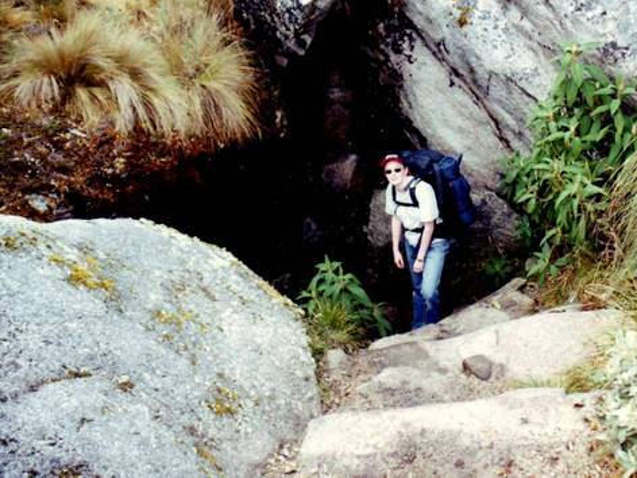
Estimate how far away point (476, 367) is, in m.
4.22
